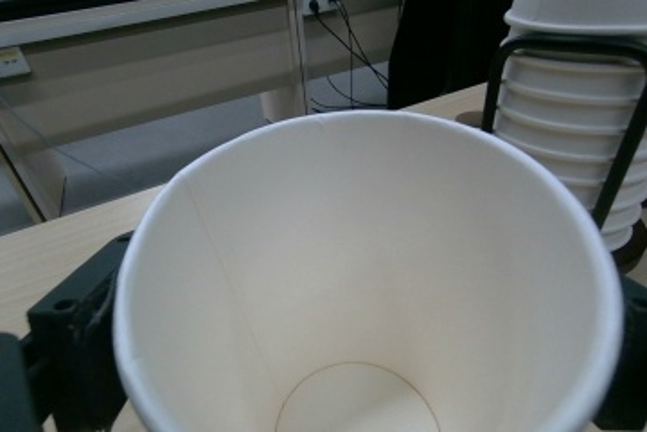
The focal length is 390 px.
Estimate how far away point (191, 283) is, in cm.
8.3
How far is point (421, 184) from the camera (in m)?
0.087
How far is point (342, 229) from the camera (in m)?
0.100
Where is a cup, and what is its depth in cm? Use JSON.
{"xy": [369, 270], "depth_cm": 10.5}
